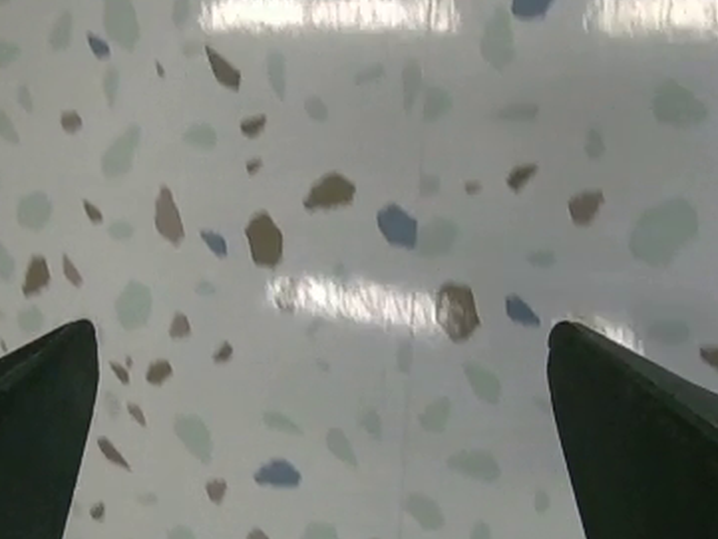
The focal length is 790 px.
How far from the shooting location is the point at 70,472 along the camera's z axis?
0.13 m

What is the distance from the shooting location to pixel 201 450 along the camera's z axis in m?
0.30

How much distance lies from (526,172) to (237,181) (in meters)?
0.10

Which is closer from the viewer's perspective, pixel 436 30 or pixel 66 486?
pixel 66 486

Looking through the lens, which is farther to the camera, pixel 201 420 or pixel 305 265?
pixel 201 420

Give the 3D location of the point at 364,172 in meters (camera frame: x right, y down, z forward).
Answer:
(0.002, -0.032, 0.253)

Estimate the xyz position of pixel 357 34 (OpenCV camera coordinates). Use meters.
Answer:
(-0.001, -0.074, 0.244)

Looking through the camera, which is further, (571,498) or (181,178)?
(181,178)

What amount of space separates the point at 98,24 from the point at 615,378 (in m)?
0.23

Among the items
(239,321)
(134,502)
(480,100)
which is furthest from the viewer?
(134,502)

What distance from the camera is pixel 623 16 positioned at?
0.705 ft

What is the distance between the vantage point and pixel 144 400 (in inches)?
12.18

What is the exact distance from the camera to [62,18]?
285 millimetres

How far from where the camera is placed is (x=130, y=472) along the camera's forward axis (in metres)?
0.32

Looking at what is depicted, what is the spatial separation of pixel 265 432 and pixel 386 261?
0.273ft

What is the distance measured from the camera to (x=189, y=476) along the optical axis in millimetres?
309

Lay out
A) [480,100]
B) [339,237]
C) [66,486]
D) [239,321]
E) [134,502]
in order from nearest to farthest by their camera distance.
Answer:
1. [66,486]
2. [480,100]
3. [339,237]
4. [239,321]
5. [134,502]

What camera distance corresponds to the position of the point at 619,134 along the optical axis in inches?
8.74

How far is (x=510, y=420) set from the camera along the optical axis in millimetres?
253

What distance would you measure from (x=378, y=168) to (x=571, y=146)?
0.06 m

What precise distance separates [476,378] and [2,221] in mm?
204

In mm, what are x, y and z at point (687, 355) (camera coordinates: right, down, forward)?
(94, 24, 228)

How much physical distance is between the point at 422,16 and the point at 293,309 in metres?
0.11
